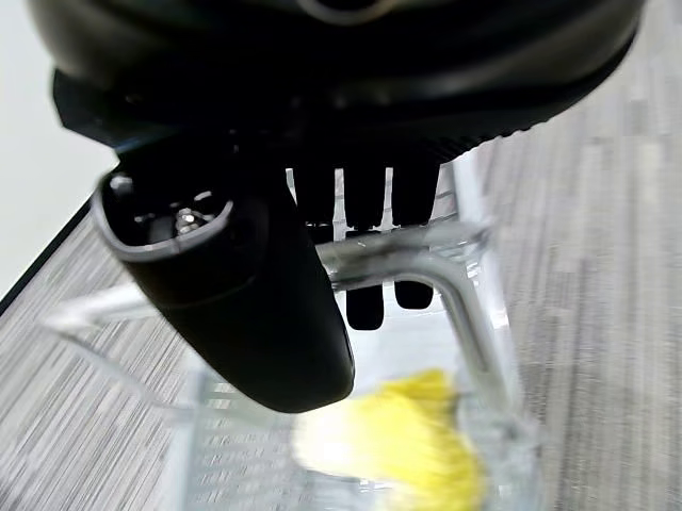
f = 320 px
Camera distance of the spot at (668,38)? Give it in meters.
0.85 meters, roughly.
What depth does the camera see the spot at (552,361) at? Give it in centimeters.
Looks like 57 centimeters.
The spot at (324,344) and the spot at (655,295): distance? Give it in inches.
My estimate is 29 inches.
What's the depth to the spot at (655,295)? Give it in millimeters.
559 millimeters or so.
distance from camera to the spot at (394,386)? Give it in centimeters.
30 centimeters or so.
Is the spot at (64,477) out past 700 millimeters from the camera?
Yes
